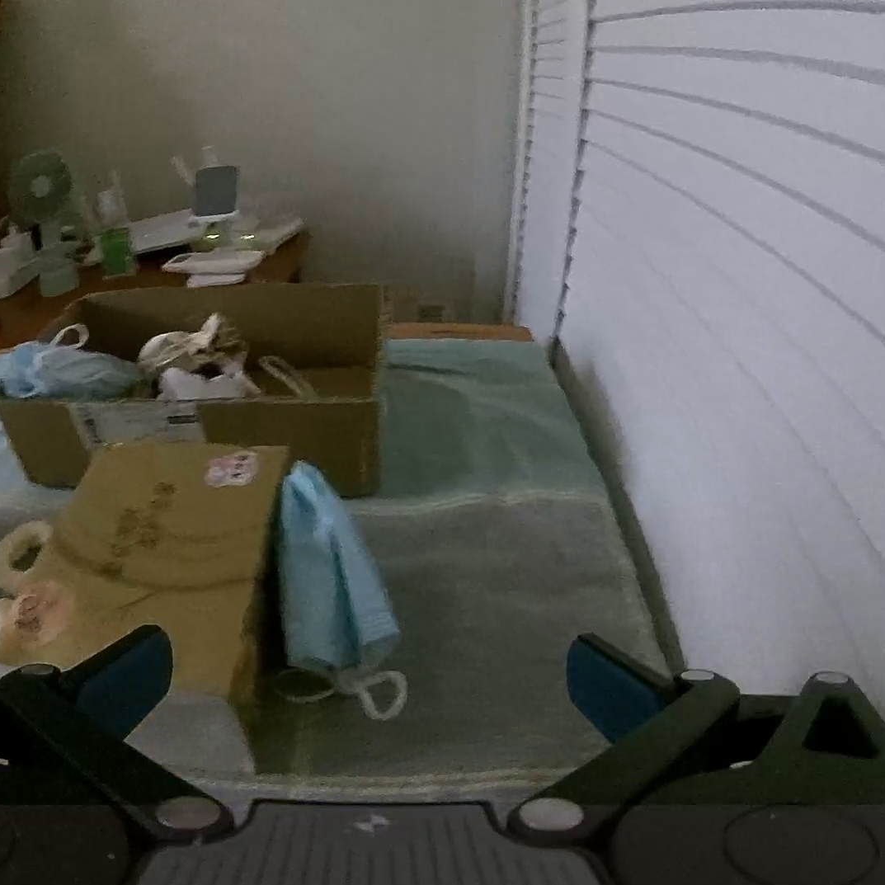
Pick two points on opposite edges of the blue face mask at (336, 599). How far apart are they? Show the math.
True size ≈ 9.0 cm
Edges: (318, 471), (350, 694)
Size in pixels = √((350 - 318)² + (694 - 471)²) = 225 px
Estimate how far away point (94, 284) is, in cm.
78.4
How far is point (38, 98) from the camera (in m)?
0.776
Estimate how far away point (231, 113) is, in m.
0.825
